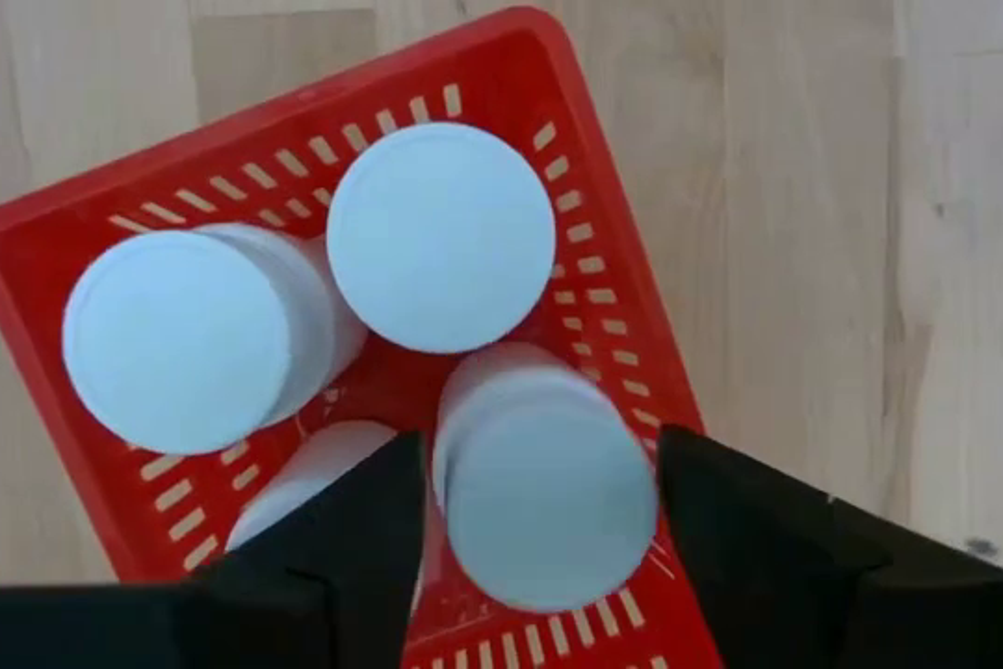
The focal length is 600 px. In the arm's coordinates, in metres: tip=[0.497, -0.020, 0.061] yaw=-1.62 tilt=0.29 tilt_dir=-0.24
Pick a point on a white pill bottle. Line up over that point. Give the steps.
White pill bottle: pixel (545, 493)
Going straight down, the gripper lands at: (537, 444)
Offset right in the image ≈ -0.001 m
Offset up in the image ≈ -0.005 m
Image right, in the arm's axes = (cos(yaw), sin(yaw)) = (cos(-1.62), sin(-1.62)) = (-0.049, -0.999)
Image up, in the arm's axes = (-sin(yaw), cos(yaw)) = (0.999, -0.049)
Move = offset right × image right + offset up × image up = -0.001 × (-0.049, -0.999) + (-0.005) × (0.999, -0.049) = (-0.005, 0.001) m
Target = tip + move = (0.497, -0.020) + (-0.005, 0.001) = (0.492, -0.019) m
Length of the move = √((-0.005)² + 0.001²) = 0.005 m
Lined up already (within 0.02 m)? 0.005 < 0.02, so yes
